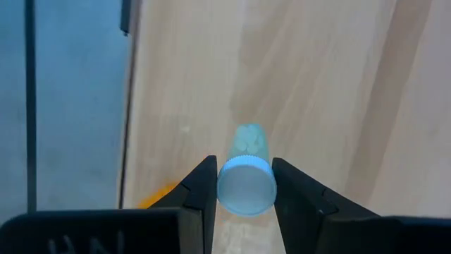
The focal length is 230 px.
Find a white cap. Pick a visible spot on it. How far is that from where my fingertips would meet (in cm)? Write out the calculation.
Where the fingertips would meet: at (248, 169), depth ≈ 11.0 cm
White cap: at (246, 180), depth ≈ 9.1 cm
Forward = object depth - fingertip depth = 9.1 - 11.0 = -1.9 cm
Right of the fingertips ≈ -0.2 cm
Down from the fingertips ≈ 0.1 cm
Distance = sqrt(forward^2 + right^2 + down^2) = sqrt((-1.9)^2 + (-0.2)^2 + 0.1^2) = 1.9 cm
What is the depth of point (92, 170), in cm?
133.1
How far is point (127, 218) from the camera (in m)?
0.035
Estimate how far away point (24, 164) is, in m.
1.438
